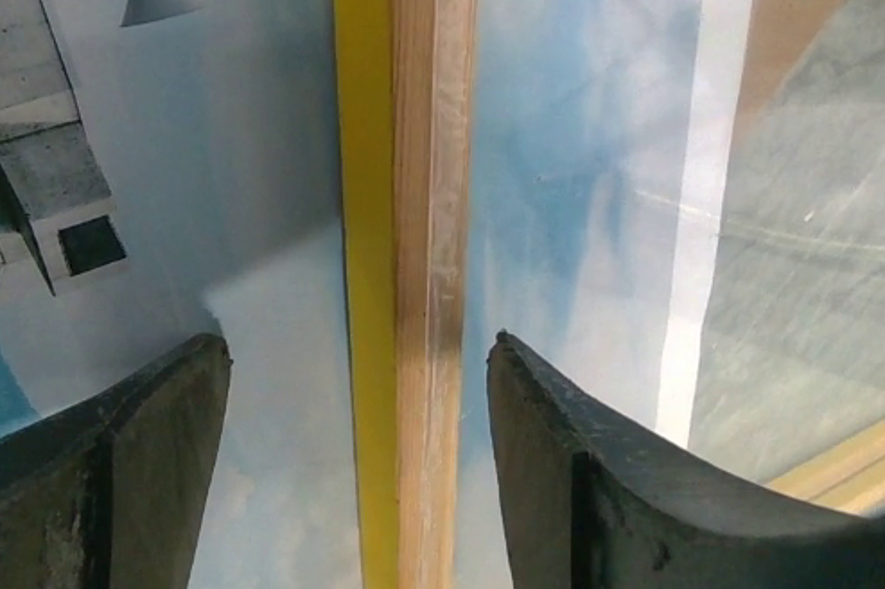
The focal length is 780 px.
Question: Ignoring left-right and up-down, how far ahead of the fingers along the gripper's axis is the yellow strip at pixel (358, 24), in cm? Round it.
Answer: 3 cm

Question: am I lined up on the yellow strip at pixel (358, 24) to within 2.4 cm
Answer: no

